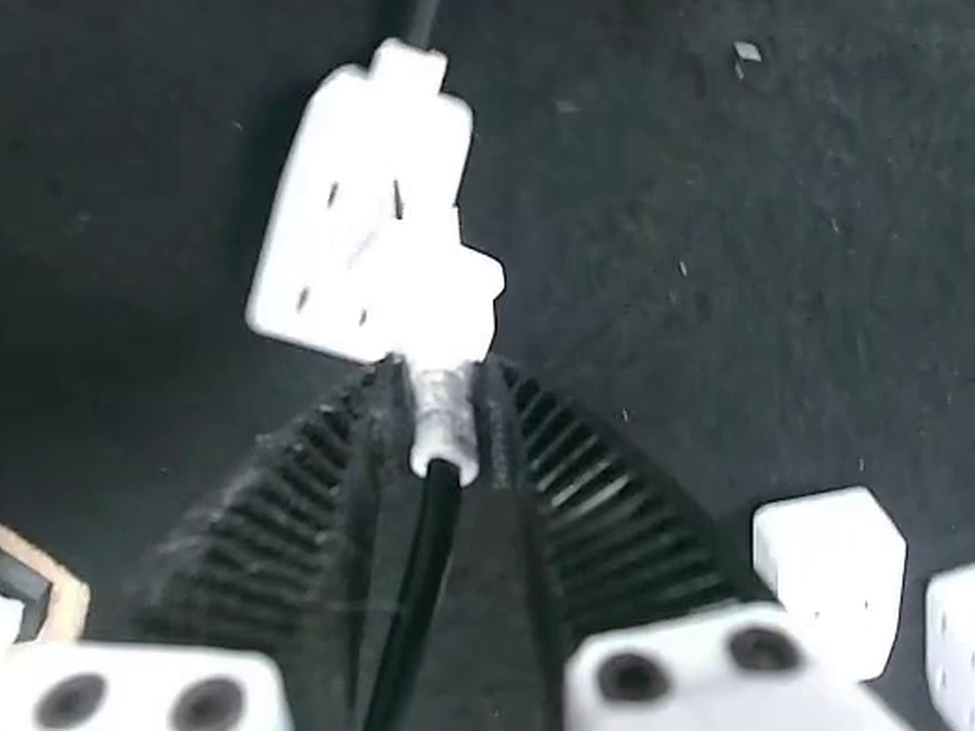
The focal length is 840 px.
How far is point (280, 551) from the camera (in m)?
0.090
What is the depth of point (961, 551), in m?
0.219
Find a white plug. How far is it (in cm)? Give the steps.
Location: (828, 553)
Edge pixels: (789, 500), (894, 640)
Size in pixels = √((894 − 789)² + (640 − 500)²) = 175 px
Physical size ≈ 4.1 cm
Depth = focal length × physical size / size in pixels = 840 × 4.1 / 175 = 19.7 cm
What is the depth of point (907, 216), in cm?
17.9
